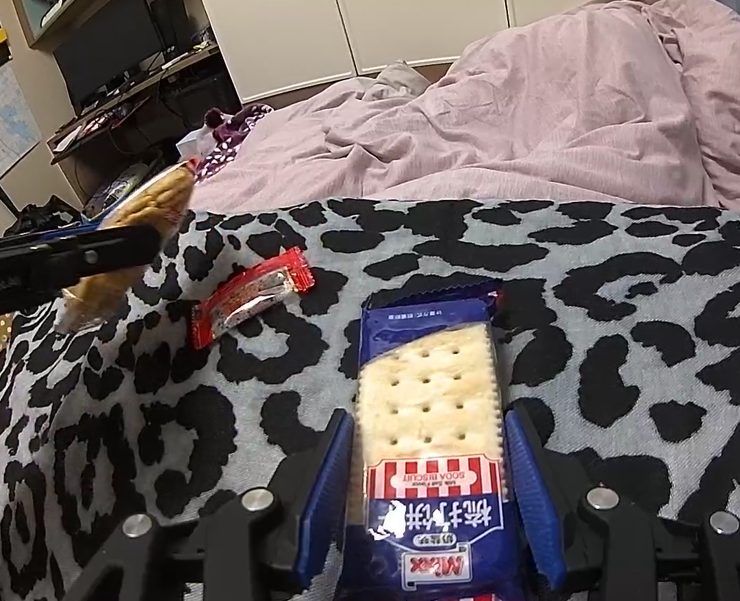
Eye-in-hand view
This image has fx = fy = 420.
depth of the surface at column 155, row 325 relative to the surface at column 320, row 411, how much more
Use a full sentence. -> The surface at column 155, row 325 is farther from the camera than the surface at column 320, row 411 by 73 millimetres.
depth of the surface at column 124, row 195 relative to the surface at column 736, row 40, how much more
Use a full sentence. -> The surface at column 124, row 195 is farther from the camera than the surface at column 736, row 40 by 1200 millimetres.
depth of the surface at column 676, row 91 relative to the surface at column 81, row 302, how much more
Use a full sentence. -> The surface at column 676, row 91 is farther from the camera than the surface at column 81, row 302 by 281 millimetres.
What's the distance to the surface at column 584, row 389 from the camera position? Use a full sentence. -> The camera is separated from the surface at column 584, row 389 by 130 millimetres.
